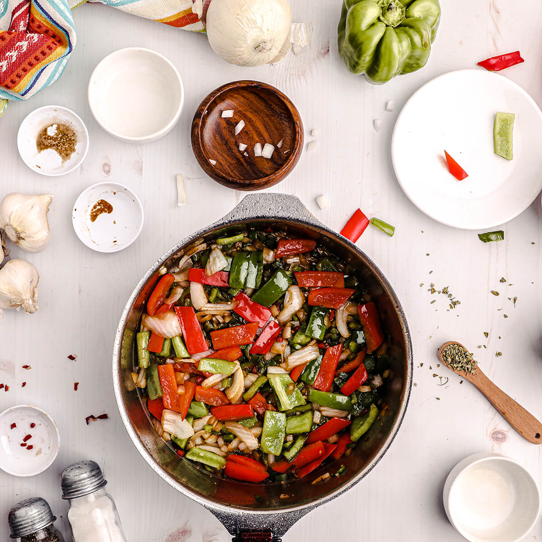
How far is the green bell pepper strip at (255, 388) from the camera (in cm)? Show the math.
Opposite edges: (265, 376), (243, 400)
Physical span ≈ 3.0 cm
Apparent span = √((265 − 243)² + (400 − 376)²) = 33 px
Focal length ≈ 830 px
Distance from the camera = focal length × physical span ÷ apparent span = 830 × 3.0 ÷ 33 = 75.5 cm
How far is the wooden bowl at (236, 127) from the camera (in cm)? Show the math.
Opposite edges: (191, 135), (304, 135)
Physical span ≈ 10.6 cm
Apparent span = 304 − 191 = 113 px
Distance from the camera = focal length × physical span ÷ apparent span = 830 × 10.6 ÷ 113 = 77.9 cm
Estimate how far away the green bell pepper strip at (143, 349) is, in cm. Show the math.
Opposite edges: (143, 331), (142, 367)
Physical span ≈ 3.3 cm
Apparent span = √((143 − 142)² + (367 − 331)²) = 36 px
Distance from the camera = focal length × physical span ÷ apparent span = 830 × 3.3 ÷ 36 = 76.1 cm
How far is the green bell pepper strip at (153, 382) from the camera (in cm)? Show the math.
Opposite edges: (150, 365), (156, 398)
Physical span ≈ 3.0 cm
Apparent span = √((156 − 150)² + (398 − 365)²) = 34 px
Distance from the camera = focal length × physical span ÷ apparent span = 830 × 3.0 ÷ 34 = 73.2 cm
